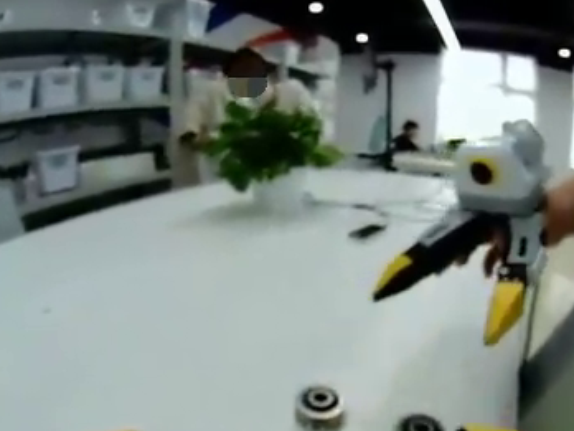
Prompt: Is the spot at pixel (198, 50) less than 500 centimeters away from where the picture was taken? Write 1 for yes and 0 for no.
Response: 1

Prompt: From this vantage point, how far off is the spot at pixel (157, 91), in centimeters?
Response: 229.7

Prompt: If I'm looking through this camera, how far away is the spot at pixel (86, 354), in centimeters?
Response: 32.5

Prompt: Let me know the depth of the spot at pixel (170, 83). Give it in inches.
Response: 94.7

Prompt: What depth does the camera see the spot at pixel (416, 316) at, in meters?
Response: 0.408

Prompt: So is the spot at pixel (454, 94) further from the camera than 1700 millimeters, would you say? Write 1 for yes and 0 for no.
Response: 1

